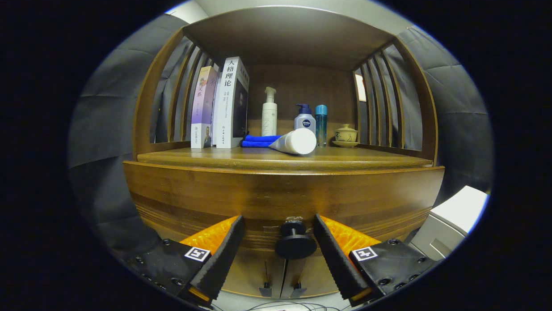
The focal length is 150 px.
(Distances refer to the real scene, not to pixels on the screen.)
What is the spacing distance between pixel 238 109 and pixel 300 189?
30.9 centimetres

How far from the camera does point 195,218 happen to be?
5.72 inches

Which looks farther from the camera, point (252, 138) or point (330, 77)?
point (330, 77)

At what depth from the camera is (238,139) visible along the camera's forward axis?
368mm

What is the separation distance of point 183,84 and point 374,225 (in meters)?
0.518

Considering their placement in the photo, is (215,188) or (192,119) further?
(192,119)

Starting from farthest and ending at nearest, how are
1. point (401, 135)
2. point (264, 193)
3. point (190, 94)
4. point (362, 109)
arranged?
1. point (362, 109)
2. point (190, 94)
3. point (401, 135)
4. point (264, 193)

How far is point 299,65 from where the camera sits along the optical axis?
0.471 meters

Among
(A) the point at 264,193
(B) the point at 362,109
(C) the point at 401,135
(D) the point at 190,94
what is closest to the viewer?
(A) the point at 264,193

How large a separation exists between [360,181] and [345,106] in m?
0.460

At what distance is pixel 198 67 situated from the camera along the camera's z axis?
31.8 centimetres

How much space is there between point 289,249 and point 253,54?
587 millimetres

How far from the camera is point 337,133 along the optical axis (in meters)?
0.426

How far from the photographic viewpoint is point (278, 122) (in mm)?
502

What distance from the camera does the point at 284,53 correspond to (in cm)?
38.5

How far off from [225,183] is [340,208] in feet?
0.409

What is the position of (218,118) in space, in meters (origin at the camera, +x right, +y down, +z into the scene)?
(-0.129, -0.095, 0.300)

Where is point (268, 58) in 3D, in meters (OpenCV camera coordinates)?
(-0.032, -0.412, 0.430)

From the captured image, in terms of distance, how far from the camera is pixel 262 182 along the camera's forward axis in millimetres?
137

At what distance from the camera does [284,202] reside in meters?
0.138

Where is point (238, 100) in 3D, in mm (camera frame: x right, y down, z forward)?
(-97, -162, 340)

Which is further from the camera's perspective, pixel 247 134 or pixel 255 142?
pixel 247 134

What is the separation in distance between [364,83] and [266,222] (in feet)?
1.794
